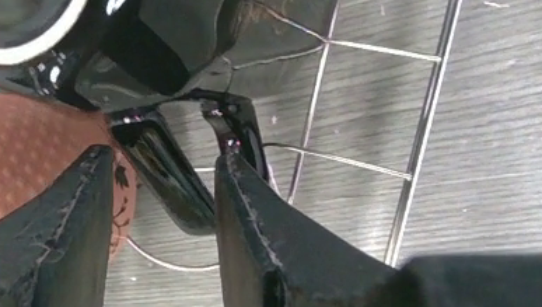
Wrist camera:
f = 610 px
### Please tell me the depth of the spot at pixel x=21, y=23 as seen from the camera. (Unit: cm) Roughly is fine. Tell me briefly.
Along the camera's viewing axis, the spot at pixel x=21, y=23 is 10 cm out.

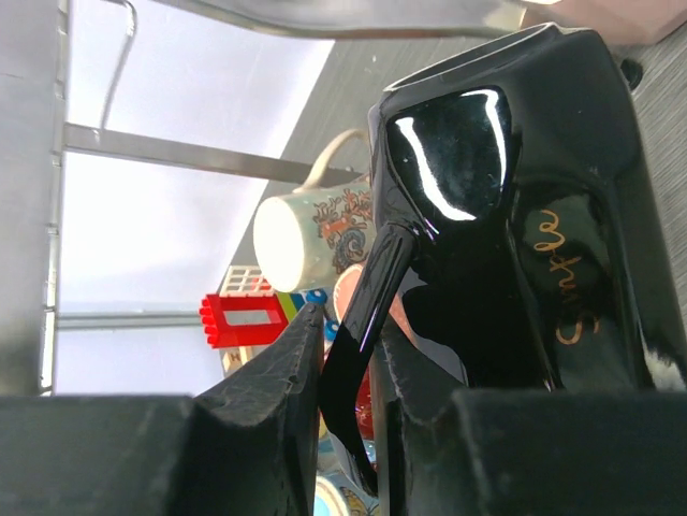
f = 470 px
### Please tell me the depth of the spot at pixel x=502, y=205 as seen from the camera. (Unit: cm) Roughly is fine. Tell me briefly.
Along the camera's viewing axis, the spot at pixel x=502, y=205 is 11 cm out.

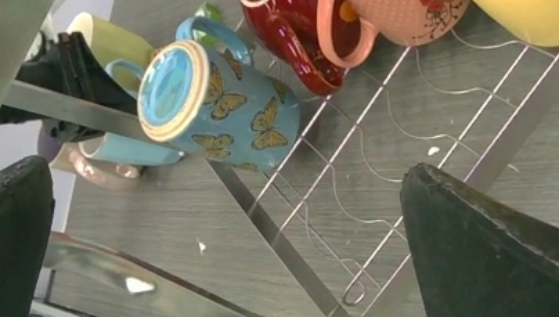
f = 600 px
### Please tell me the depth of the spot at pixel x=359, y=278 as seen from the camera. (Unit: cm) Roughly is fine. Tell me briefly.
Along the camera's viewing axis, the spot at pixel x=359, y=278 is 49 cm out.

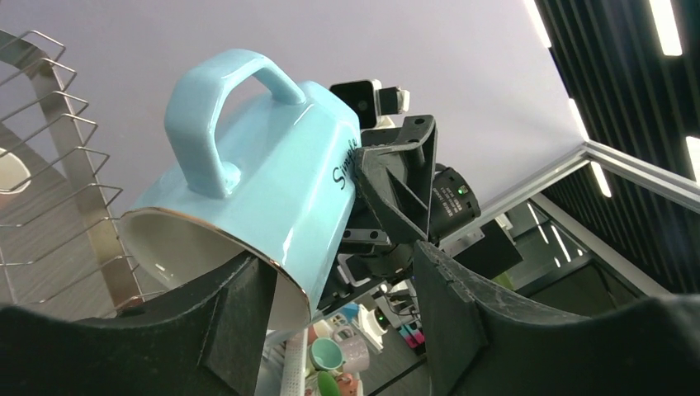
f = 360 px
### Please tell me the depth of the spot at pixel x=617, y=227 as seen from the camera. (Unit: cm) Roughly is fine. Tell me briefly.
Along the camera's viewing axis, the spot at pixel x=617, y=227 is 356 cm out.

